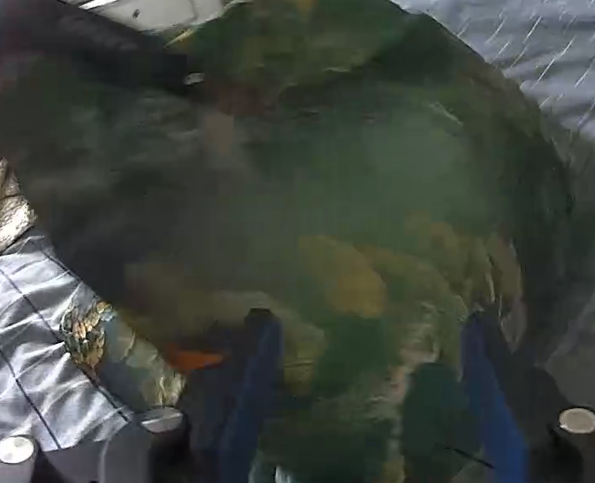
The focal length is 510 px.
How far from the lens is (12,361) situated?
1.231 feet

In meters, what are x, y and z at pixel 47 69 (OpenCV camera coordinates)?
(-0.086, -0.054, 0.151)

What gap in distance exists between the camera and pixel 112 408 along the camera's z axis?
0.31 metres

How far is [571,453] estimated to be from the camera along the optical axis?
0.225 feet

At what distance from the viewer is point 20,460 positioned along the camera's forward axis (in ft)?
0.24

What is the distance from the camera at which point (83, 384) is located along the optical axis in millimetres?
335

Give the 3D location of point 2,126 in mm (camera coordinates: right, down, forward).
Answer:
(-97, -34, 143)

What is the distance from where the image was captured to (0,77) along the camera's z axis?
0.473 ft

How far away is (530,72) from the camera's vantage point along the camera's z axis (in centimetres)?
58.3

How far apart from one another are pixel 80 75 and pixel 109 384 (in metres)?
0.22

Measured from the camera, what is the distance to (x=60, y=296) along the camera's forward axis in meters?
0.42

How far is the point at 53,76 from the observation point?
0.497ft

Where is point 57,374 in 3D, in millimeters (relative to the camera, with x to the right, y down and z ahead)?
(-187, 105, 357)
